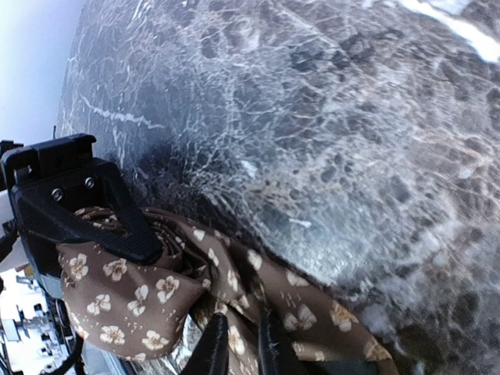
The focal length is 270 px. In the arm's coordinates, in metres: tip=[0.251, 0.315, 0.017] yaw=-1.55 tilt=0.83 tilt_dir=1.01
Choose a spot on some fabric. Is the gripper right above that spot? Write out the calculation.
Fabric: at (129, 308)
Spot straight below the gripper: (252, 319)
Error right in the picture ≈ -0.033 m
Error up in the picture ≈ 0.005 m
Picture right, in the arm's axes = (cos(yaw), sin(yaw)) = (cos(-1.55), sin(-1.55)) = (0.021, -1.000)
Picture up, in the arm's axes = (-sin(yaw), cos(yaw)) = (1.000, 0.021)
Move = error right × picture right + error up × picture up = -0.033 × (0.021, -1.000) + 0.005 × (1.000, 0.021) = (0.004, 0.033) m
New position = tip + move = (0.251, 0.315) + (0.004, 0.033) = (0.255, 0.348) m
Length of the move = √(0.004² + 0.033²) = 0.033 m
Lined up (within 0.02 m)? 0.033 ≥ 0.02, so no
